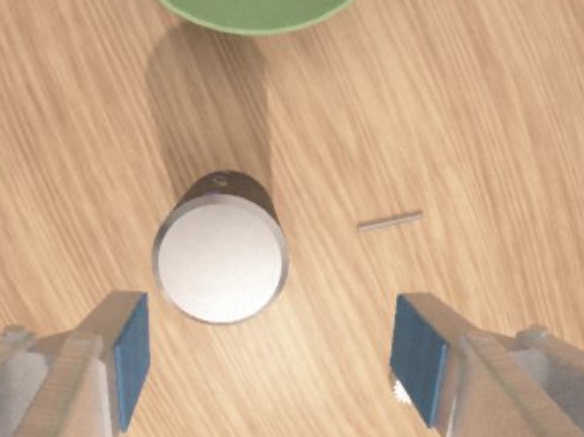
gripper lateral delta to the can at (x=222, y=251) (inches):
0.7 left
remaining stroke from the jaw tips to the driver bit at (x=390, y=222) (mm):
219
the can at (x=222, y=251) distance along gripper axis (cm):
10.2
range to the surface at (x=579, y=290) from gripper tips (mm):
370
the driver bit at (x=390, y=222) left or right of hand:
right
